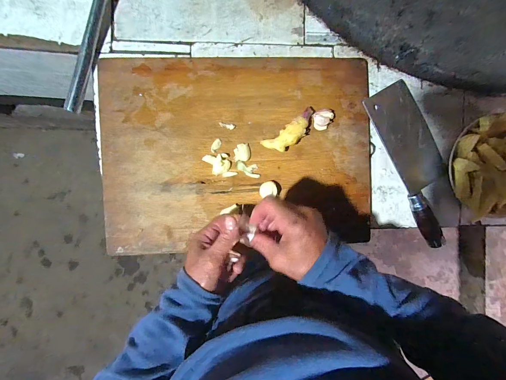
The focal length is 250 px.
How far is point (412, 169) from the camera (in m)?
0.438
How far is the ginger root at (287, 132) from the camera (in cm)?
41.5
